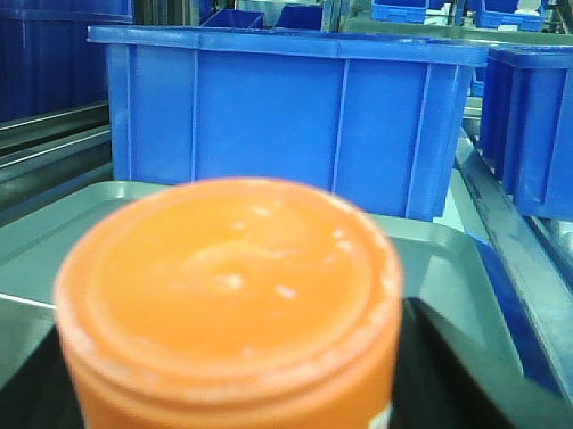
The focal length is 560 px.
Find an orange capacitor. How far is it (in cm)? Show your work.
Location: (230, 318)
Edge pixels: (58, 327), (400, 327)
Size in the image = 400 - 58 = 342 px
Real size: about 4.6 cm
Distance from the camera = focal length * real size / size in the image = 560 * 4.6 / 342 = 7.5 cm
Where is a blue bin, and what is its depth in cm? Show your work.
Location: (281, 117)
Edge pixels: (109, 94), (458, 134)
Size in the image = sqrt((458 - 109)^2 + (134 - 94)^2) = 351 px
Real size: about 32.5 cm
Distance from the camera = focal length * real size / size in the image = 560 * 32.5 / 351 = 51.9 cm
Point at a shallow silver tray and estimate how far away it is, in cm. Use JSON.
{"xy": [21, 242], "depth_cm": 43.5}
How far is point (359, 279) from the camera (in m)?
0.08
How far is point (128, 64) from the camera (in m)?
0.54
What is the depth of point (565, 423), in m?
0.07
